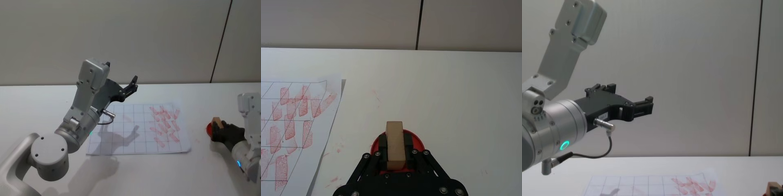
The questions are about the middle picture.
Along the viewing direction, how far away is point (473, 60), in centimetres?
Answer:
Around 31 centimetres.
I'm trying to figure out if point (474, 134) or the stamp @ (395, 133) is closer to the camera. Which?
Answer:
The stamp @ (395, 133).
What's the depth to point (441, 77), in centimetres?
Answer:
Around 28 centimetres.
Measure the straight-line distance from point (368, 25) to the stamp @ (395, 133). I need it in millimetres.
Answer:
Around 228 millimetres.
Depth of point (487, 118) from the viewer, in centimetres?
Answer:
Around 23 centimetres.
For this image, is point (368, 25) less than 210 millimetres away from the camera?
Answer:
No.
